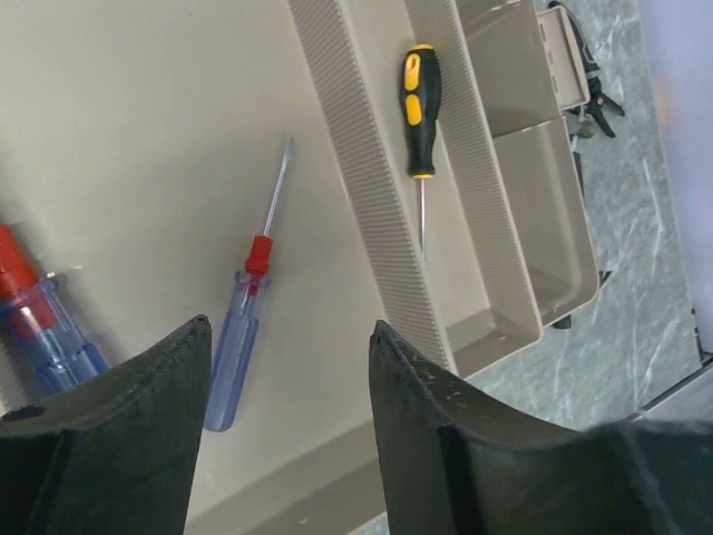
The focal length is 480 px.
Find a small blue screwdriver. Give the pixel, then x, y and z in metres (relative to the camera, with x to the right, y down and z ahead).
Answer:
(235, 336), at (-0.053, 0.030, 0.205)

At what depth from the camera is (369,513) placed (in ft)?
0.689

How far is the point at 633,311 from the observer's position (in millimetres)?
652

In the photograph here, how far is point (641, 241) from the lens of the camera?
0.657m

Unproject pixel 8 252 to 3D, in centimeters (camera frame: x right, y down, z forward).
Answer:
(-12.3, -0.5, 15.7)

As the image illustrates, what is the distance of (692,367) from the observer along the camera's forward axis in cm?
71.4

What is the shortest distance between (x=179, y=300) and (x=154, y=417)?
11.8 centimetres

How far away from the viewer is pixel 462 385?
96mm

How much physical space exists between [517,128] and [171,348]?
1.381ft

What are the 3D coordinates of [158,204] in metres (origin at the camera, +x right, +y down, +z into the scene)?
(-0.084, -0.027, 0.196)

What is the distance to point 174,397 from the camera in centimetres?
10.2

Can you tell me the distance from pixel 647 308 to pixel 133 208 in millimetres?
675

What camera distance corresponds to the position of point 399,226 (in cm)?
21.3

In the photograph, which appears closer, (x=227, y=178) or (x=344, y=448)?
(x=227, y=178)

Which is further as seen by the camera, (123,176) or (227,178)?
(227,178)

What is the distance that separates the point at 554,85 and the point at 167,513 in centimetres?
43.2

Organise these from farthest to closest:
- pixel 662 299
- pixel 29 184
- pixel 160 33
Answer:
pixel 662 299
pixel 160 33
pixel 29 184

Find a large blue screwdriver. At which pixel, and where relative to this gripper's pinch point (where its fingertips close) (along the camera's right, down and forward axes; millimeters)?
(23, 307), offset (-97, -4, 10)

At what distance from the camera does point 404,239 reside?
21.3 cm
